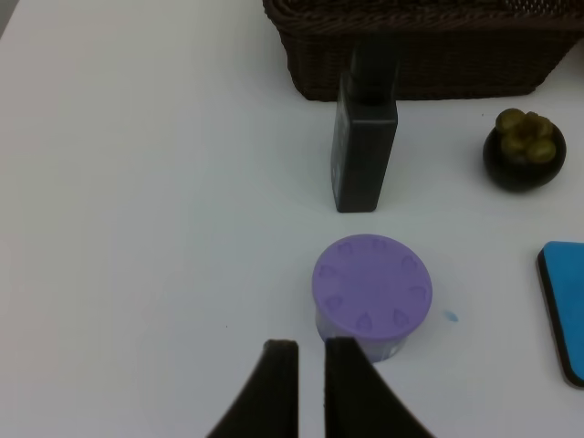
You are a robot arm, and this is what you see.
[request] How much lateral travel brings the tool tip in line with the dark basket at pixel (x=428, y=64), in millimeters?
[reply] 112 to the right
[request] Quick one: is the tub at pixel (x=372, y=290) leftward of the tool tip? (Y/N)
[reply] N.
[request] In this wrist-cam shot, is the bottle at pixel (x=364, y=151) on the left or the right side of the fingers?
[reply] right
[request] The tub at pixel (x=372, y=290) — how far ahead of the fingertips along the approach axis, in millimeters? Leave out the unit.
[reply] 202
